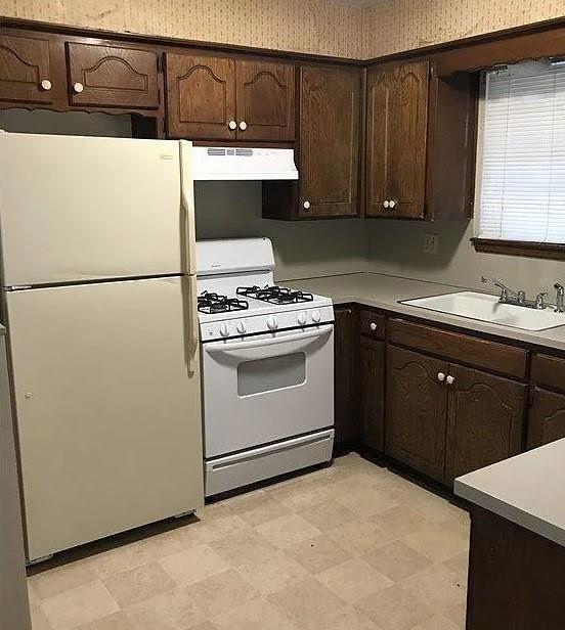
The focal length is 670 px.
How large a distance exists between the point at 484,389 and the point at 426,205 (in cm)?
104

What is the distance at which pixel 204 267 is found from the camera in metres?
3.42

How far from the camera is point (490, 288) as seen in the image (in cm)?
349

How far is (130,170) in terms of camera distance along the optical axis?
2.58 metres

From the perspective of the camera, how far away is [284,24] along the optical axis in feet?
11.4

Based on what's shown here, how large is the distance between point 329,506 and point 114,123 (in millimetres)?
2086

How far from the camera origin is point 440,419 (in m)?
3.10

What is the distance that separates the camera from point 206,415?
3.00 m

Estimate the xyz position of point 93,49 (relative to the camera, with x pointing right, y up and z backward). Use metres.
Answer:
(-0.80, 1.12, -2.82)

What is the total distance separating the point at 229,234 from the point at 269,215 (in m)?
0.25

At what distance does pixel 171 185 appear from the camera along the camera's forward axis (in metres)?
2.69

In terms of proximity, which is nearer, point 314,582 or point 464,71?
point 314,582

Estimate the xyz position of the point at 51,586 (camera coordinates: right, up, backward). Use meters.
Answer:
(-0.87, -1.03, -2.53)

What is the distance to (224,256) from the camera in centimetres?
350

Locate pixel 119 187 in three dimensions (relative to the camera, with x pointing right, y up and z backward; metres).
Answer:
(-0.63, 0.49, -2.57)

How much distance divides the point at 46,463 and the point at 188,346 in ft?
2.37

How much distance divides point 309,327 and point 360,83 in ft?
4.62

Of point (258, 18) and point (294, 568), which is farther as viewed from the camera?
point (258, 18)

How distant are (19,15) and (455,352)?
2.34 m

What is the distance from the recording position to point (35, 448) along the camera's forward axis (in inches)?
100
